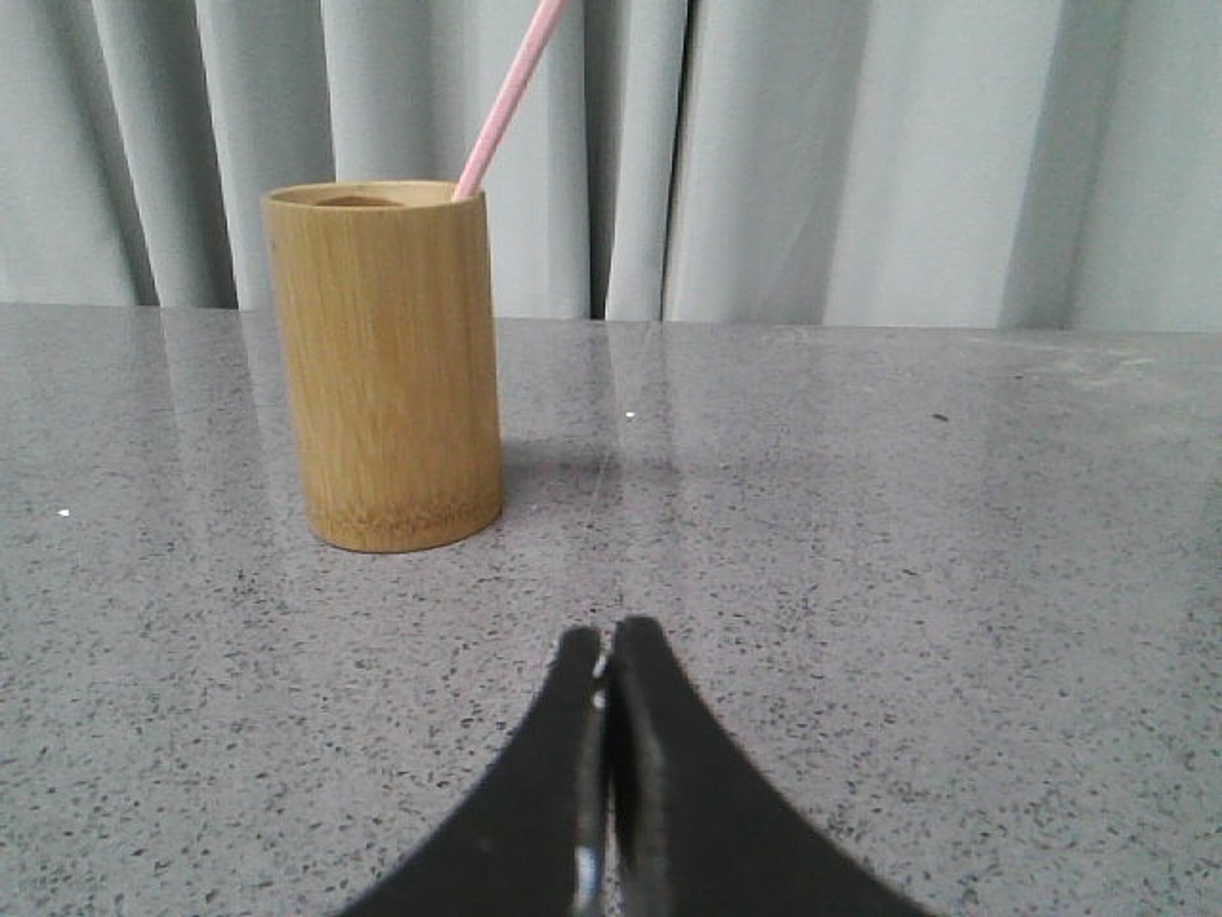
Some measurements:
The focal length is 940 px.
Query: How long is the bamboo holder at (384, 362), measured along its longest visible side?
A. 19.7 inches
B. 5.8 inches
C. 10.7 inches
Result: B
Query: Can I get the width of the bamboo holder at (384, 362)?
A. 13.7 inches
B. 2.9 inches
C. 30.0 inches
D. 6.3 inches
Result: B
